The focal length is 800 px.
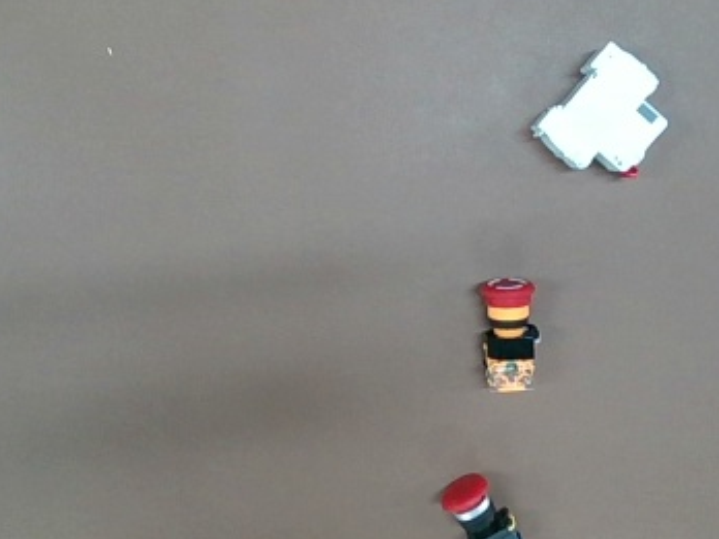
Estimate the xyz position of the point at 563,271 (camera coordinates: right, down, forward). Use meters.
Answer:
(0.148, 0.002, 0.578)

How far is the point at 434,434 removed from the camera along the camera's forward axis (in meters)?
0.600

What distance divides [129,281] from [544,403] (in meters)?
0.322

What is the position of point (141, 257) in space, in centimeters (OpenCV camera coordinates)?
(-16.1, -0.9, 59.4)

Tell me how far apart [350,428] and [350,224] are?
0.506 ft

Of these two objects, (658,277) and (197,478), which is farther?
(197,478)

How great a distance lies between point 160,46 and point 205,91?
0.045 m

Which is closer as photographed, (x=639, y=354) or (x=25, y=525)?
(x=639, y=354)

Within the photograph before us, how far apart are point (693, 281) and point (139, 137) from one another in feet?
1.360

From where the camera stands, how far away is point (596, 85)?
52.8cm

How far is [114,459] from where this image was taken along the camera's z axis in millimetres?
617

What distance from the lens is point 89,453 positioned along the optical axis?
618mm

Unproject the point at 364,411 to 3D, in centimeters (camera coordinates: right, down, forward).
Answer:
(0.4, 10.7, 60.1)

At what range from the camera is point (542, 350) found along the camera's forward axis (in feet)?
1.925

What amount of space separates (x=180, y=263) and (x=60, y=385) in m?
0.134

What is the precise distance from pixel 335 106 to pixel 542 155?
5.95 inches

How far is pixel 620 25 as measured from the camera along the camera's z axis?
1.812 feet

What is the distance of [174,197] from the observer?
0.587 m

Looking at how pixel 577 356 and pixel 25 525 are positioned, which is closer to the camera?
pixel 577 356

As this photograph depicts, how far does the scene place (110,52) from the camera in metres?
0.575

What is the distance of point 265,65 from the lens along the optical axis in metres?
0.570
